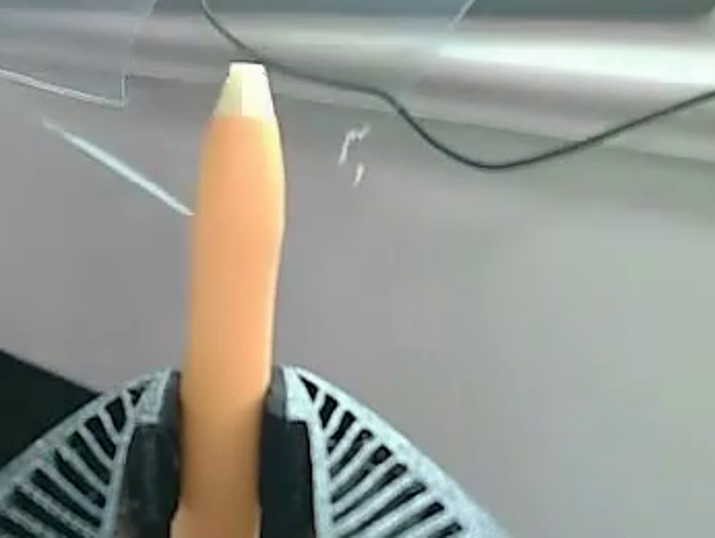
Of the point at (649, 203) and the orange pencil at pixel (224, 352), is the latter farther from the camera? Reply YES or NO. NO
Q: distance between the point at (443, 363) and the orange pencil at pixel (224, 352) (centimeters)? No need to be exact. Just about 32 centimeters.
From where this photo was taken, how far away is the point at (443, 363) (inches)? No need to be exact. 17 inches, roughly.
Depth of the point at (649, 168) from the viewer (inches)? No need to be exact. I'd estimate 13 inches.
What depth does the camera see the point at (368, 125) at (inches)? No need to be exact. Roughly 15 inches.
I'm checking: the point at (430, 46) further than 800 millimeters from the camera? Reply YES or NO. NO
